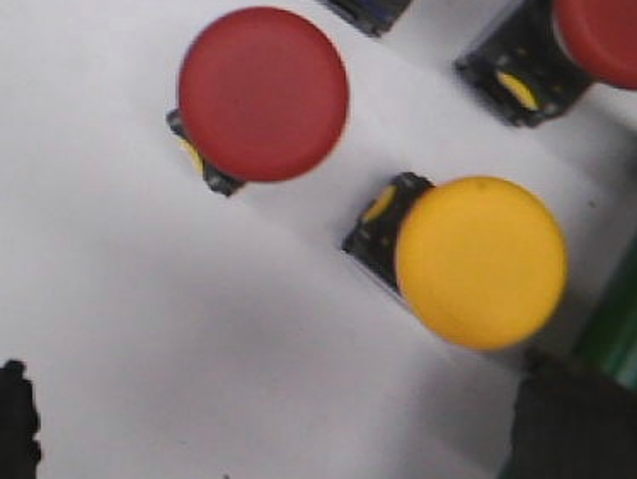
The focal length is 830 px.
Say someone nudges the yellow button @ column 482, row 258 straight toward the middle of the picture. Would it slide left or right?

left

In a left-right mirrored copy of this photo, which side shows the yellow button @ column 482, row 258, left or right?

left

